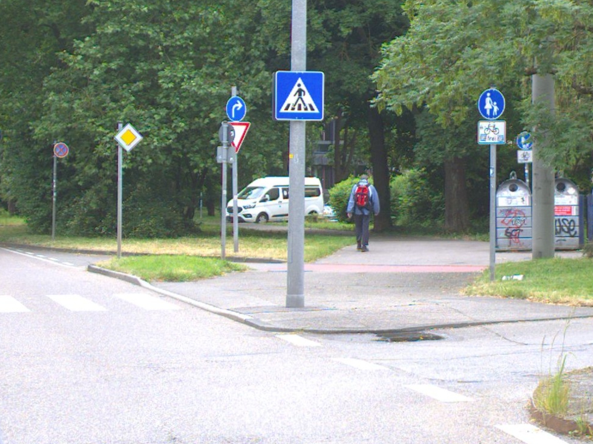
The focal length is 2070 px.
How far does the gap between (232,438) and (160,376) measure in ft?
14.5

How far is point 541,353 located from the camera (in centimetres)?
1966

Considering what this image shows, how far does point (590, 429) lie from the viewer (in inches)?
500

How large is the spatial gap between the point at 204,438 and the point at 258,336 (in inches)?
363

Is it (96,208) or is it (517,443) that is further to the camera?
(96,208)

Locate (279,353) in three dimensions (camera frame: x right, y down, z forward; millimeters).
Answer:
(-161, 1266, 20078)

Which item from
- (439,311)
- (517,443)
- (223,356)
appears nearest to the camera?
(517,443)

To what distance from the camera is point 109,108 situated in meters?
60.5

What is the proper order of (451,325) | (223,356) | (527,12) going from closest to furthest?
(223,356) → (451,325) → (527,12)

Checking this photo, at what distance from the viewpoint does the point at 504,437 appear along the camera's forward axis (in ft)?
42.5

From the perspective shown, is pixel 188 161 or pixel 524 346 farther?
pixel 188 161

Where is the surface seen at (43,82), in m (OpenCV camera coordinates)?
(-8.16, -4.46, 67.01)

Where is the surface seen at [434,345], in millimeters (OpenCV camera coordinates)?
(1421, 1269, 21400)

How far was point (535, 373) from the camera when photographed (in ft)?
57.8

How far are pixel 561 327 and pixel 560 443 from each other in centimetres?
1078

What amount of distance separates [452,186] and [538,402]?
187 ft

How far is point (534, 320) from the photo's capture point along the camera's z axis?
24024 mm

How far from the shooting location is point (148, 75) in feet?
202

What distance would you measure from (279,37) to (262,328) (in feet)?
120

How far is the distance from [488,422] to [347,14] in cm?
4470

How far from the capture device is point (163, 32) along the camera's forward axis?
59.9 meters

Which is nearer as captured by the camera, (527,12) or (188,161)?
(527,12)

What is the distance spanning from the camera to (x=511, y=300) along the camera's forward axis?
87.0ft
